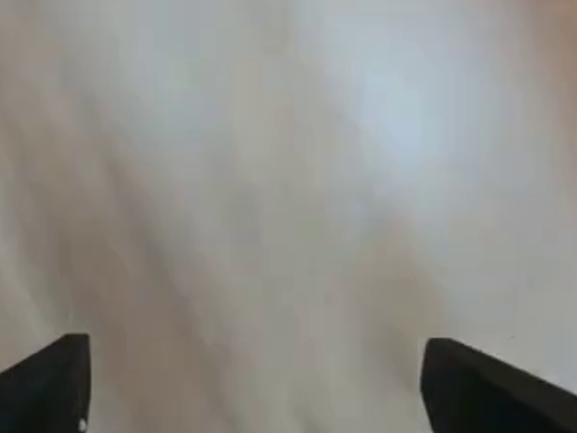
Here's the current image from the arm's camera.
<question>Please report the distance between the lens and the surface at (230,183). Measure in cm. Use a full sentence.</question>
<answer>The z-distance from the camera to the surface at (230,183) is 14.1 cm.</answer>
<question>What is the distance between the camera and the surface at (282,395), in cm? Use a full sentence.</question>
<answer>The camera sees the surface at (282,395) at a depth of 14.4 cm.</answer>
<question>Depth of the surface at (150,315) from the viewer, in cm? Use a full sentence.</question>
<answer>The surface at (150,315) is at a depth of 14.2 cm.</answer>
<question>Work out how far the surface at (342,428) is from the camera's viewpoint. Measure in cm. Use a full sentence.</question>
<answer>The camera sees the surface at (342,428) at a depth of 14.4 cm.</answer>
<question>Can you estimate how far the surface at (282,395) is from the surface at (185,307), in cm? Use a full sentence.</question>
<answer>As the crow flies, the surface at (185,307) to the surface at (282,395) is 3.0 cm.</answer>
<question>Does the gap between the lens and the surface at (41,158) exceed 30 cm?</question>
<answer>No</answer>
